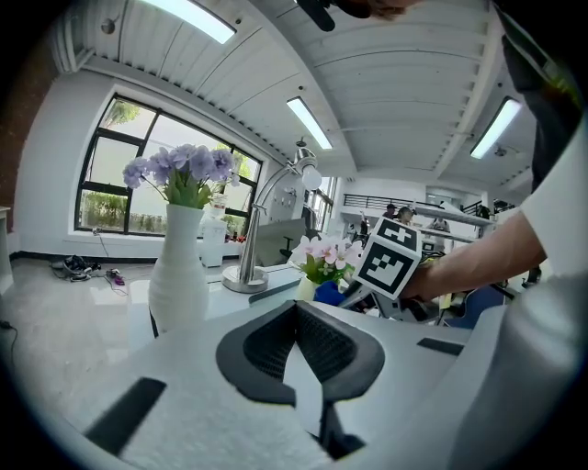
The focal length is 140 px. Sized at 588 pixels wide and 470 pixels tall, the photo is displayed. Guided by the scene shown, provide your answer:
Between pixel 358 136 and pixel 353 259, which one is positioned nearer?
pixel 353 259

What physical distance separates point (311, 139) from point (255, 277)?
306.1 cm

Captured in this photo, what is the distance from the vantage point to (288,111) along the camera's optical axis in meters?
1.895

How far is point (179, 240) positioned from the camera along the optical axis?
0.163 meters

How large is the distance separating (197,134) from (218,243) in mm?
2223

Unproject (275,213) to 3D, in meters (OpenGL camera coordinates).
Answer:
(-0.438, 0.467, -3.281)

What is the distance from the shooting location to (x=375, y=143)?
218.2cm

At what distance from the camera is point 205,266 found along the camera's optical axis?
2.218 meters

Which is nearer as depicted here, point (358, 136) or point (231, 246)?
point (358, 136)

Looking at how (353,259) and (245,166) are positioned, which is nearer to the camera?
(353,259)

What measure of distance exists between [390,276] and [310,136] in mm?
3132

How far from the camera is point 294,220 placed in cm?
364.7

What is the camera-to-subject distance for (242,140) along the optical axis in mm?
2583

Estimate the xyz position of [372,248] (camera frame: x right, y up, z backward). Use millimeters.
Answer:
(96, -19, -155)

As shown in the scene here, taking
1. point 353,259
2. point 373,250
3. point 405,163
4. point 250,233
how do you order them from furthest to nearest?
point 405,163 > point 250,233 > point 353,259 > point 373,250

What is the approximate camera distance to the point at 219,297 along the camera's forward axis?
299mm

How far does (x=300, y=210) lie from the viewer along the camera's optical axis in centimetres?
434.4

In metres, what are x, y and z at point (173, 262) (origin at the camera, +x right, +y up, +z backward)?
(-0.170, -0.043, -0.158)

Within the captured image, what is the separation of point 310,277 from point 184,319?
26.5 centimetres

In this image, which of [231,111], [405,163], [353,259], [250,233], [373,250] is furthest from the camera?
[405,163]

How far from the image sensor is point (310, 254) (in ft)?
1.005

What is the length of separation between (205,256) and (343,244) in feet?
8.433

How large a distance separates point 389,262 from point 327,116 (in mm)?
2401
